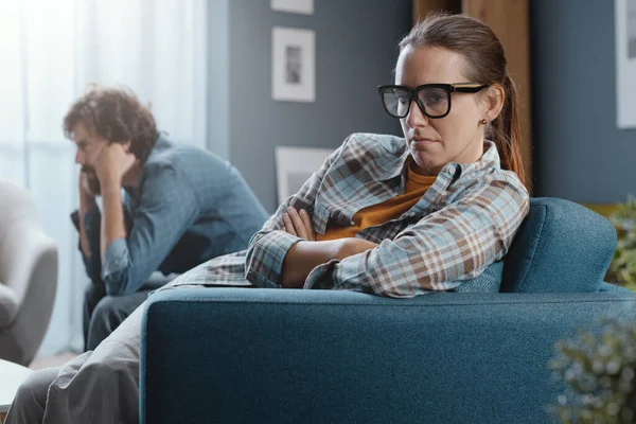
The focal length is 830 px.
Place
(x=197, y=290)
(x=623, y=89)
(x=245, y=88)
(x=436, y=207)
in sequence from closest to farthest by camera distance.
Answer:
(x=197, y=290) < (x=436, y=207) < (x=623, y=89) < (x=245, y=88)

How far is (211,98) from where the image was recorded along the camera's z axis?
4836 mm

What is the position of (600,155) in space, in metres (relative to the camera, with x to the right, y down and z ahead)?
(1.35, -0.27, 3.97)

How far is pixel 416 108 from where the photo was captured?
1685 millimetres

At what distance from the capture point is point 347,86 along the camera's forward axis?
5035mm

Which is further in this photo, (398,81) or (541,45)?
(541,45)

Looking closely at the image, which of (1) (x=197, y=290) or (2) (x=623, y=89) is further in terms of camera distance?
(2) (x=623, y=89)

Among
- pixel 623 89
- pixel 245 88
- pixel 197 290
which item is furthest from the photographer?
pixel 245 88

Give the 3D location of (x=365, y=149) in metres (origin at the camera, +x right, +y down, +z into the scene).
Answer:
(0.11, -0.15, 1.96)

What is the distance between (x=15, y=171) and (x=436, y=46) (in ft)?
10.4

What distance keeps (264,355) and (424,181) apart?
0.63 m

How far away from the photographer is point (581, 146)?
13.4 feet

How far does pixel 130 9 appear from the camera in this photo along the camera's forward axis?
452 cm

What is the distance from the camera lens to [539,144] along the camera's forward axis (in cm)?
437

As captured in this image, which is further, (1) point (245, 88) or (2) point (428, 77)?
(1) point (245, 88)

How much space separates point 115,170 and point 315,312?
2003 millimetres

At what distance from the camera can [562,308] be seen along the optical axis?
4.76 ft

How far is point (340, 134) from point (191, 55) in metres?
0.99

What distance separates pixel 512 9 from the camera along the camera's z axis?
4.24 m

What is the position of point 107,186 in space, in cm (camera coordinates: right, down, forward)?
(-80, -10, 317)

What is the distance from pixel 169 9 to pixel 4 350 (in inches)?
90.4

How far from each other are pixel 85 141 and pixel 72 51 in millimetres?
1354

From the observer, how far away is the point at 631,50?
380cm
